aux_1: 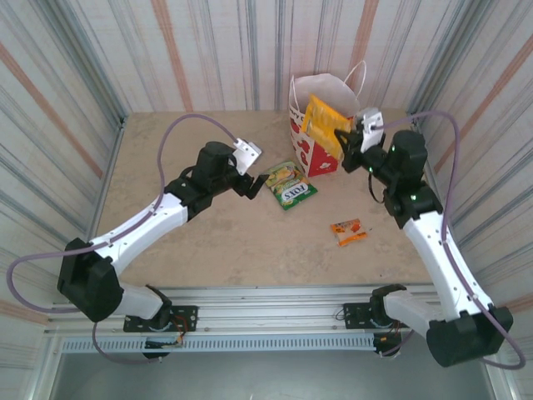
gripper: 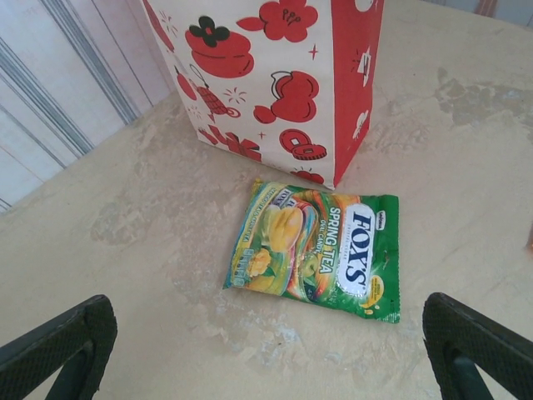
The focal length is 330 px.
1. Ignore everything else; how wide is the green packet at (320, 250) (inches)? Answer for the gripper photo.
~6.4 in.
